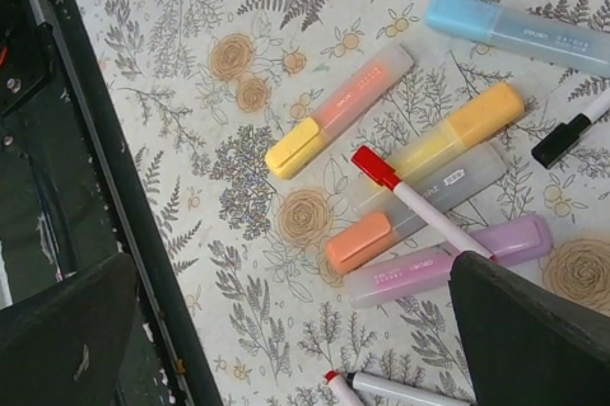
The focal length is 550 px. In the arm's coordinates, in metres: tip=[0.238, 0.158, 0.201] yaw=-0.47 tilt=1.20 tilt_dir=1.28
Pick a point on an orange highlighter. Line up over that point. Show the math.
Orange highlighter: at (344, 107)
Going straight down, the gripper lands at: (441, 312)
Gap right in the picture ≈ -0.050 m
Gap up in the picture ≈ 0.133 m
Picture right, in the arm's axes = (cos(yaw), sin(yaw)) = (cos(-0.47), sin(-0.47)) = (0.892, -0.453)
Picture up, in the arm's axes = (-sin(yaw), cos(yaw)) = (0.453, 0.892)
Move = gap right * picture right + gap up * picture up = -0.050 * (0.892, -0.453) + 0.133 * (0.453, 0.892) = (0.016, 0.141) m
New position = tip + move = (0.238, 0.158) + (0.016, 0.141) = (0.254, 0.299) m
Length of the move = sqrt(0.016^2 + 0.141^2) = 0.142 m
Lined up before moving (within 0.02 m)? 0.142 >= 0.02, so no
